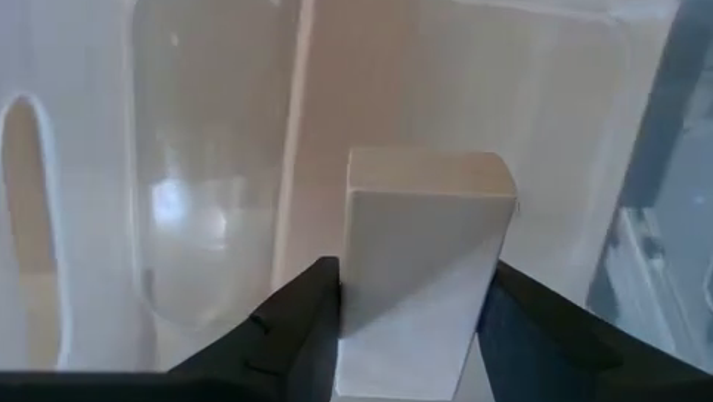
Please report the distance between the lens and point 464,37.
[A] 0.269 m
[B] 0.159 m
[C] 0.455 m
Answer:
B
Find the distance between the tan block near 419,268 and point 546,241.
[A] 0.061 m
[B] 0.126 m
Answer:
B
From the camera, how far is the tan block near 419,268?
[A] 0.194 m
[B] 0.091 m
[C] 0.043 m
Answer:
B
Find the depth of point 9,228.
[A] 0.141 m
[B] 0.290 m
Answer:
A
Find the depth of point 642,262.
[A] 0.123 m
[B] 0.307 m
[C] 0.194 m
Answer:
C
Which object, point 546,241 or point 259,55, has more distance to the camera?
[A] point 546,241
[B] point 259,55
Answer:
A
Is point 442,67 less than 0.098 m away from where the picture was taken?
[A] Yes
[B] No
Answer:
B
